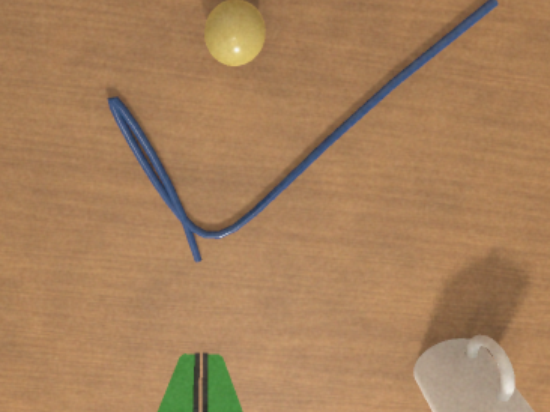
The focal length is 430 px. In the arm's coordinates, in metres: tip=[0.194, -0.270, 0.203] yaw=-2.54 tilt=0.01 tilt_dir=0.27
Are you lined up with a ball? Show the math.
Ball: pixel (235, 32)
Going straight down, the gripper lands at: (207, 109)
Gap right in the picture ~ 0.016 m
Gap up in the picture ~ 0.057 m
Picture right, in the arm's axes = (cos(yaw), sin(yaw)) = (cos(-2.54), sin(-2.54)) = (-0.824, -0.566)
Picture up, in the arm's axes = (-sin(yaw), cos(yaw)) = (0.566, -0.824)
Move = gap right * picture right + gap up * picture up = 0.016 * (-0.824, -0.566) + 0.057 * (0.566, -0.824) = (0.019, -0.056) m
New position = tip + move = (0.194, -0.270) + (0.019, -0.056) = (0.213, -0.326) m
Distance to move = sqrt(0.019**2 + (-0.056)**2) = 0.059 m
Lined up (within 0.02 m)? 0.059 >= 0.02, so no
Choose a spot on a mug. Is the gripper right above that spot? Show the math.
Mug: pixel (478, 399)
Going straight down, the gripper lands at: (207, 109)
Gap right in the picture ~ 0.245 m
Gap up in the picture ~ -0.229 m
Picture right, in the arm's axes = (cos(yaw), sin(yaw)) = (cos(-2.54), sin(-2.54)) = (-0.824, -0.566)
Picture up, in the arm's axes = (-sin(yaw), cos(yaw)) = (0.566, -0.824)
Move = gap right * picture right + gap up * picture up = 0.245 * (-0.824, -0.566) + (-0.229) * (0.566, -0.824) = (-0.331, 0.050) m
New position = tip + move = (0.194, -0.270) + (-0.331, 0.050) = (-0.137, -0.220) m
Distance to move = sqrt((-0.331)**2 + 0.050**2) = 0.335 m
Lined up (within 0.02 m)? 0.335 >= 0.02, so no
